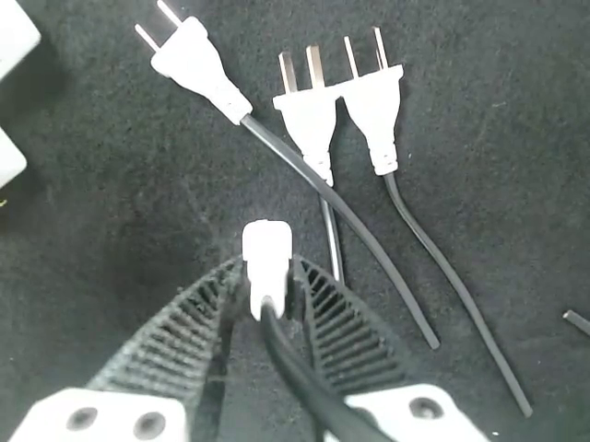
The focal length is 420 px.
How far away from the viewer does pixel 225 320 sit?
0.103 meters

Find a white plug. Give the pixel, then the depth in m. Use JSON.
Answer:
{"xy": [265, 259], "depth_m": 0.124}

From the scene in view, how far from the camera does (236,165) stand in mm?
174

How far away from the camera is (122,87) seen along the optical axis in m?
0.172

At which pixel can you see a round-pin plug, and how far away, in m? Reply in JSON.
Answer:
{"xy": [195, 63], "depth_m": 0.158}

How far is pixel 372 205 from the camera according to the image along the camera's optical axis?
0.570ft

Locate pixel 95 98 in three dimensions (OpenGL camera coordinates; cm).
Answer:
(-8.0, 4.8, -17.3)

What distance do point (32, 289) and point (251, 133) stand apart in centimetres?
12.4

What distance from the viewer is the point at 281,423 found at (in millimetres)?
194

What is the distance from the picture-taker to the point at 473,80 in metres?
0.163

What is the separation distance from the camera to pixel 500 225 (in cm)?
17.2

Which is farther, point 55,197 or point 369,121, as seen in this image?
point 55,197

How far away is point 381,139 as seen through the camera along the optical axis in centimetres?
16.4

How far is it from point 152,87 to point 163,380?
126 millimetres

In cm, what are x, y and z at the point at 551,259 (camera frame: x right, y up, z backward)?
(10.8, -1.8, -17.3)

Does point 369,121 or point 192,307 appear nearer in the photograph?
point 192,307

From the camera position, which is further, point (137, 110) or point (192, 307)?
point (137, 110)

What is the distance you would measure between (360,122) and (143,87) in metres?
0.089

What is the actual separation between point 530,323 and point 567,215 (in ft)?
0.156
